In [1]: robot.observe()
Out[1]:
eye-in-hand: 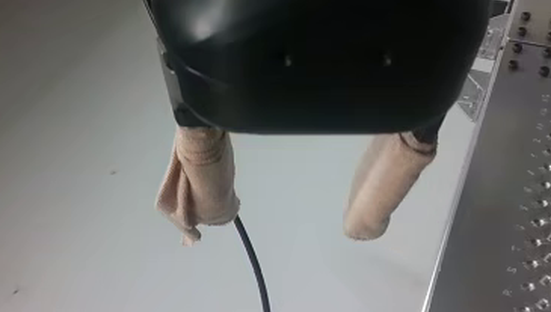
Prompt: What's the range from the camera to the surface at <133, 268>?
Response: ~1.12 meters

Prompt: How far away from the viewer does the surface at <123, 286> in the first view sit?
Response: ~1.09 meters

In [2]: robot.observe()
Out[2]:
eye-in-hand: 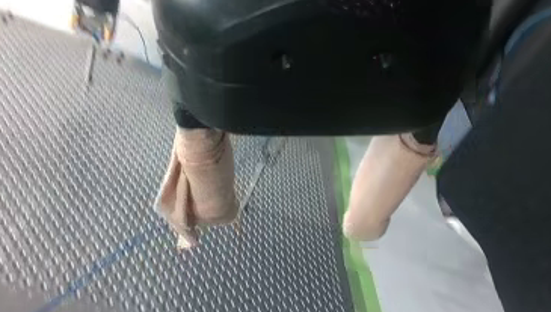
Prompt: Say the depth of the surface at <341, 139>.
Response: ~1.18 meters

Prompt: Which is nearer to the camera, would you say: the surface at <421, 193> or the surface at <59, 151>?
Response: the surface at <59, 151>

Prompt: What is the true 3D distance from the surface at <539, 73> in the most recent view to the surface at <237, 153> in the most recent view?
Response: ~0.67 meters

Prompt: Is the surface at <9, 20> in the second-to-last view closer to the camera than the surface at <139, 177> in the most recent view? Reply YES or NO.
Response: NO

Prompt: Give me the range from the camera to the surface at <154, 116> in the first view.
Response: ~1.46 meters

